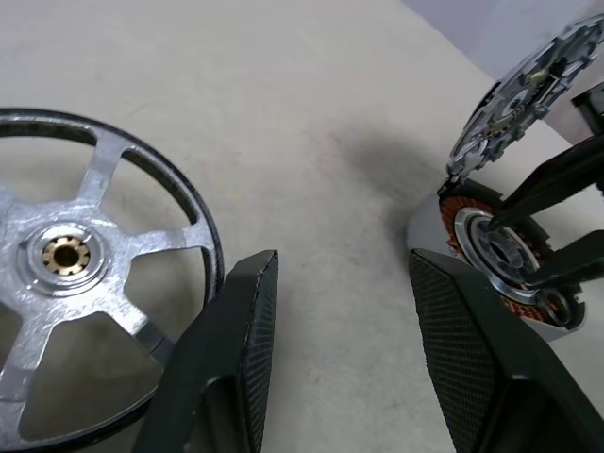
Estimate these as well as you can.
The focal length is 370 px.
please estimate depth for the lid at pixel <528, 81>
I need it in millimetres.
167 millimetres.
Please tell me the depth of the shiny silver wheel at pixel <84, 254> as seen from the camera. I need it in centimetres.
9.1 centimetres.
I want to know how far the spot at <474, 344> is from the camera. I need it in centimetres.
6.6 centimetres.
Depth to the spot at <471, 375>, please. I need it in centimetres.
6.7 centimetres.
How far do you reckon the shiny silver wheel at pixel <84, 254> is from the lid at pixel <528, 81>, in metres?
0.188 metres.
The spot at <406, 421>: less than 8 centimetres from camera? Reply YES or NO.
NO.
